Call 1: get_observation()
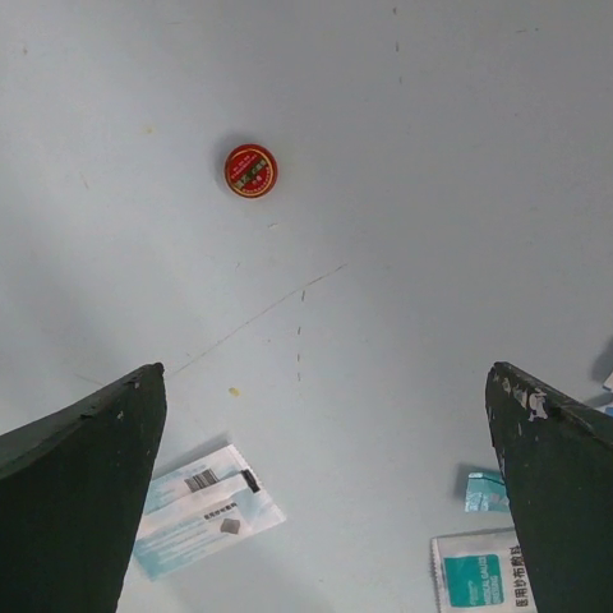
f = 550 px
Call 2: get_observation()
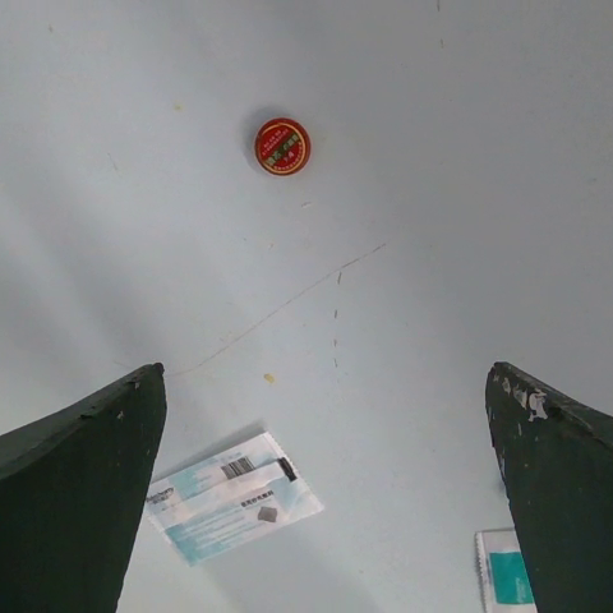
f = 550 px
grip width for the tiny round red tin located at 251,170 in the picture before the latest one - 2.7 cm
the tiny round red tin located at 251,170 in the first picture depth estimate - 26.9 cm
